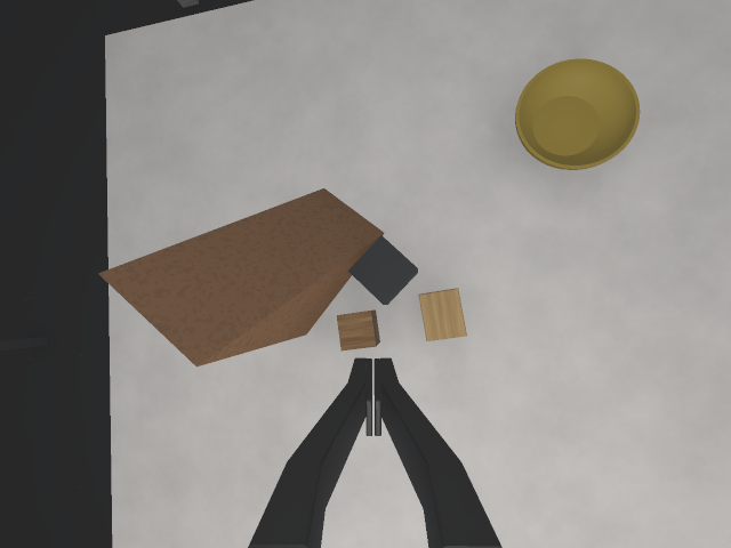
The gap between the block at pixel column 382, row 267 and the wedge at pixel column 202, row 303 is 3 mm.
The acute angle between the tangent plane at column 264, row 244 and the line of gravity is 37°.
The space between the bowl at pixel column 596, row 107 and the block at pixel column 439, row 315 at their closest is 128 mm.
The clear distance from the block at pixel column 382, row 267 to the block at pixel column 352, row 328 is 12 mm.
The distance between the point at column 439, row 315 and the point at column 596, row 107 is 232 mm.
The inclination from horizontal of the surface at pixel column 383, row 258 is 0°.
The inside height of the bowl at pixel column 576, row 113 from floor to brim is 21 mm.
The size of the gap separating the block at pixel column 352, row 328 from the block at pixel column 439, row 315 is 42 mm.
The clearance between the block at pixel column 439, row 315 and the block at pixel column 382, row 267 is 14 mm.
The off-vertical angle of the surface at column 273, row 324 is 0°.
